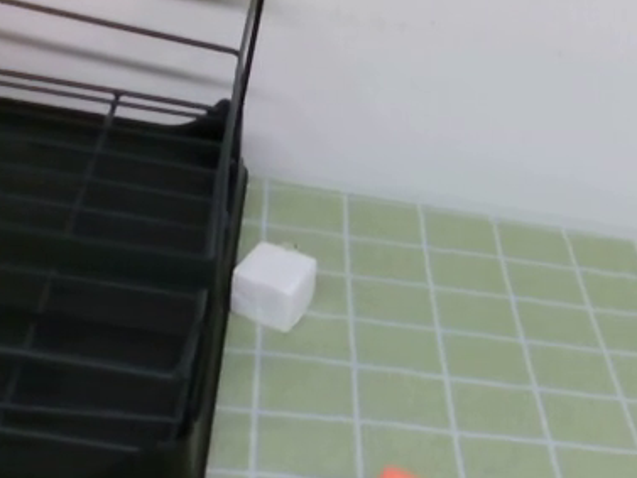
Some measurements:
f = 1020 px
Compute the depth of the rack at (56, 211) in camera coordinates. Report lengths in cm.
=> approx. 56.8 centimetres
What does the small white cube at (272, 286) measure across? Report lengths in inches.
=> approx. 1.8 inches
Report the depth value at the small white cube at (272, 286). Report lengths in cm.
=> approx. 55.8 centimetres
